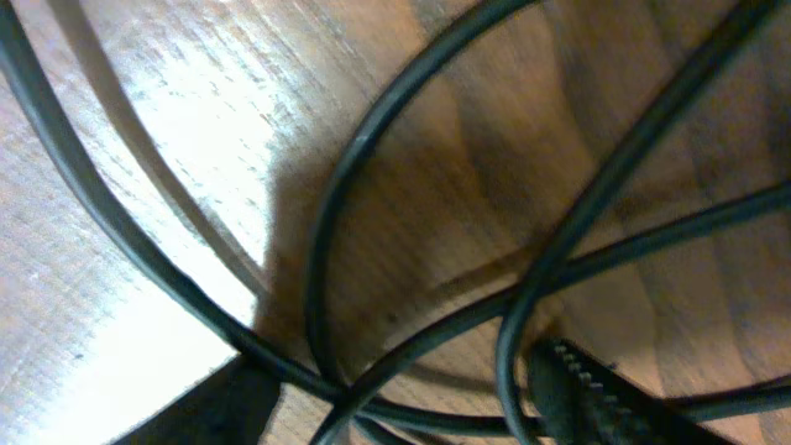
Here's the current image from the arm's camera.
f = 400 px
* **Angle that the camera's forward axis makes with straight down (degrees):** 27
